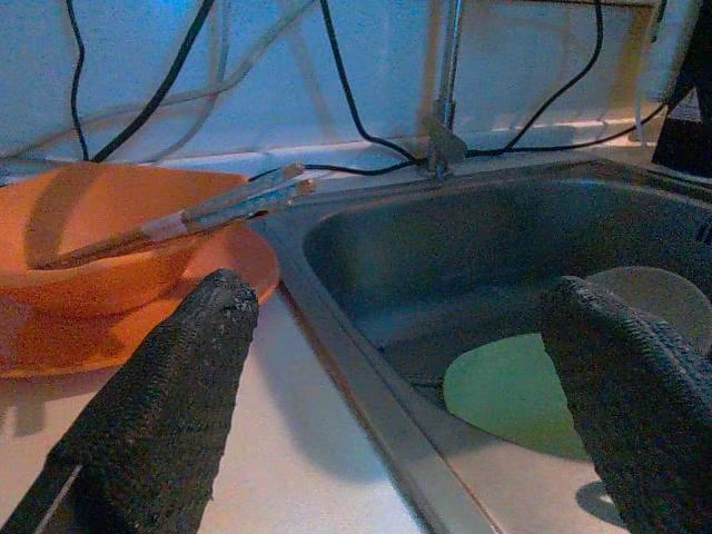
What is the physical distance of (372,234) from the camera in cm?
47.9

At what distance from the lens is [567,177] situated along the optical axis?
56.8 cm

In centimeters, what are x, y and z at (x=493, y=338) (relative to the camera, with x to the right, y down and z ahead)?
(16.1, 8.2, 54.3)

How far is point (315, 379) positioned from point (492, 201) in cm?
36.9

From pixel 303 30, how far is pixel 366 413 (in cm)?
38.7

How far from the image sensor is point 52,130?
39.5 cm

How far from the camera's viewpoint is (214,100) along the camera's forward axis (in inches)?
17.64

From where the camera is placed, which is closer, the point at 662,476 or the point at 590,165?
the point at 662,476

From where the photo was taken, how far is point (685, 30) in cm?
57.7

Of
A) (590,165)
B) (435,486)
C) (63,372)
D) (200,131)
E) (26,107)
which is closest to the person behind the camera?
(435,486)

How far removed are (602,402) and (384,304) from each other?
0.440 m

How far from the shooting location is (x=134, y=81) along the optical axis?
40.2 cm

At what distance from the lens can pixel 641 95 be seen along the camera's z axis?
2.179 ft

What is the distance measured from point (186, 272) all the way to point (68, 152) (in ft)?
0.642

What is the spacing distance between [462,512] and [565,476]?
51 mm

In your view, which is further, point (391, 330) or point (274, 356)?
point (391, 330)

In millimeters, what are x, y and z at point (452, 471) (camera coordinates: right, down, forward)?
(40, 87, 196)

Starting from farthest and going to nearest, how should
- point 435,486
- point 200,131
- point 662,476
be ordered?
point 200,131
point 435,486
point 662,476

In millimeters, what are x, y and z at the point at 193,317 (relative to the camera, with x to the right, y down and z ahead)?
(-29, 8, 79)

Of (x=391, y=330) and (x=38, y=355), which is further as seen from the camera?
(x=391, y=330)

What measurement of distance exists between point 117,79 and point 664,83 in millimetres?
693

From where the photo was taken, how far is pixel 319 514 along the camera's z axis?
0.571 feet

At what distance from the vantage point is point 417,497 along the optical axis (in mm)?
182
